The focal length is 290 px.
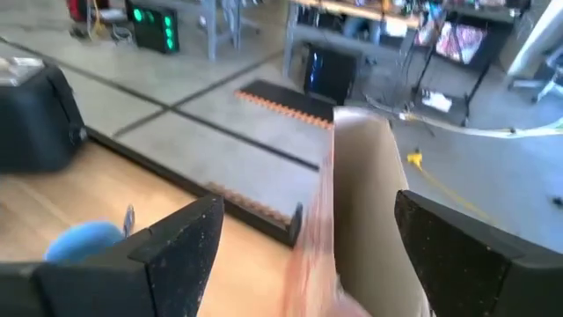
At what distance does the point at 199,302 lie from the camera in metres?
0.08

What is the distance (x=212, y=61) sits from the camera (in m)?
3.30

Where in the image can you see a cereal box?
(361,211)

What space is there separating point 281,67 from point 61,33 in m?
2.76

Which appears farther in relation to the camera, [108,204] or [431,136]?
[431,136]

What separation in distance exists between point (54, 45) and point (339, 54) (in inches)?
124.33

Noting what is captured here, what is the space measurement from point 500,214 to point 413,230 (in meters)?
2.25

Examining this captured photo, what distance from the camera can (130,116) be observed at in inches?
87.72

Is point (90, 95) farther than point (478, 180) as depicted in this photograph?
Yes

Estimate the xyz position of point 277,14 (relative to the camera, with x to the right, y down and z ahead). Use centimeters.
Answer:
(-5.4, -266.1, 534.8)

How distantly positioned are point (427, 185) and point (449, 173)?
283 mm

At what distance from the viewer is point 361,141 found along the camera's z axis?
27.6 centimetres

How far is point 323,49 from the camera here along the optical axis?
2.70 m

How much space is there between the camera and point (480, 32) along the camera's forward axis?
236.3 centimetres

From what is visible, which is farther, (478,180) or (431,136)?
(431,136)

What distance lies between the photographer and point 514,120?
2955 mm

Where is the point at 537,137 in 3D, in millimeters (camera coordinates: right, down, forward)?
(2483, -176, 2726)

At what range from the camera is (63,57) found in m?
2.95
